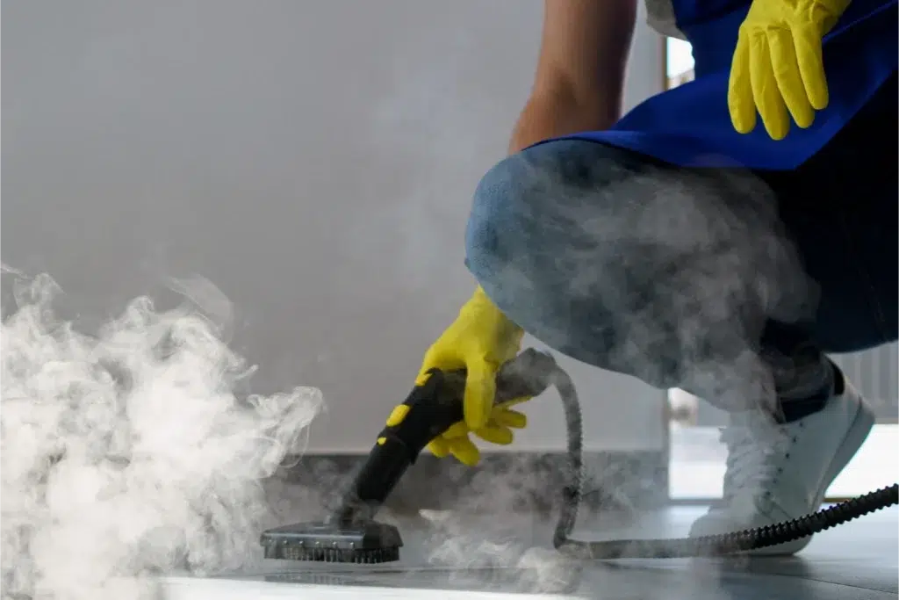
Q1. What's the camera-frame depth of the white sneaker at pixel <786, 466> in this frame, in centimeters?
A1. 145.6 centimeters, roughly.

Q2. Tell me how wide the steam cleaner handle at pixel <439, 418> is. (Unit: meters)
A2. Just about 0.050 meters.

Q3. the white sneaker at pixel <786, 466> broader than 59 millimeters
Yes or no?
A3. Yes

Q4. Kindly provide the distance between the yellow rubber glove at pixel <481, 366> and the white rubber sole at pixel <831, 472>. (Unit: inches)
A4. Looks like 15.0 inches.

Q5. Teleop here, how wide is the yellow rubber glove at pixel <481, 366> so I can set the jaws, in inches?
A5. 4.5 inches

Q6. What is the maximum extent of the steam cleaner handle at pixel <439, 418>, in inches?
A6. Maybe 8.9 inches.

